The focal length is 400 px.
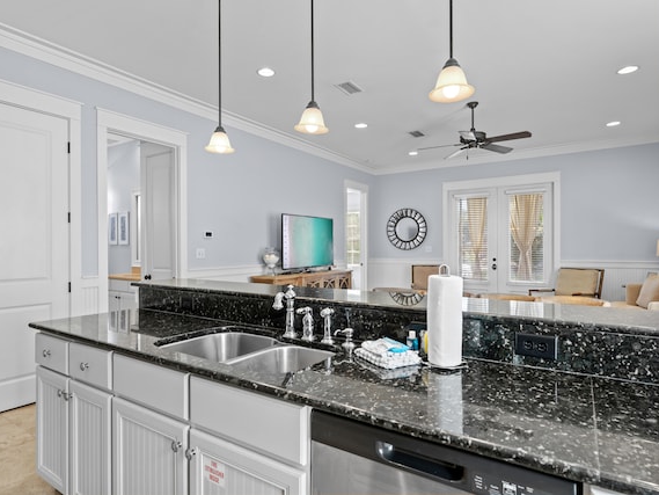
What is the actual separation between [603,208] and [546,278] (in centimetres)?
129

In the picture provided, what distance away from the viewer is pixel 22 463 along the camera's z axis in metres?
2.24

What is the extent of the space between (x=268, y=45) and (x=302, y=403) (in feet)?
9.28

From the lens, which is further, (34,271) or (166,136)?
(166,136)

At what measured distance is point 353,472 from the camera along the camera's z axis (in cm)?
99

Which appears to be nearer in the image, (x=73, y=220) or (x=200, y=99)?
(x=73, y=220)

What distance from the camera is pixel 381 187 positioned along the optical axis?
7.82 meters

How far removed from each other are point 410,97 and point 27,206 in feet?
11.7

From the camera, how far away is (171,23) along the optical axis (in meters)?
2.75

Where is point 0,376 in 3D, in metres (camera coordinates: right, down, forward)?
(-2.39, 0.94, 2.86)

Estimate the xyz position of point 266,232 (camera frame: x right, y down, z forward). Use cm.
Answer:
(-83, -20, 530)

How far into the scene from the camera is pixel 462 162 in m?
6.92

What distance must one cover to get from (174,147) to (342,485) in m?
3.87

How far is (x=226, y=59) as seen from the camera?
3.29 metres

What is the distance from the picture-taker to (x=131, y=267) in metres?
5.99

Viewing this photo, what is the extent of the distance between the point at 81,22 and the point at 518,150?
594cm

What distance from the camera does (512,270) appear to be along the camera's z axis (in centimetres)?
657

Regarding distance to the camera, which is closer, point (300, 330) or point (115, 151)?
point (300, 330)

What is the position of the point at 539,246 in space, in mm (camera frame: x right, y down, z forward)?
(3314, -17, 6415)

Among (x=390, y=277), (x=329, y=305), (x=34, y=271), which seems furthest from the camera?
(x=390, y=277)

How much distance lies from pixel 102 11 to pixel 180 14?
491 mm

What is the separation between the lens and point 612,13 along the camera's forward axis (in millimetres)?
2689

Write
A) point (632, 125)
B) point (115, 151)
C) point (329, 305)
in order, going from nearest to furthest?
point (329, 305)
point (632, 125)
point (115, 151)
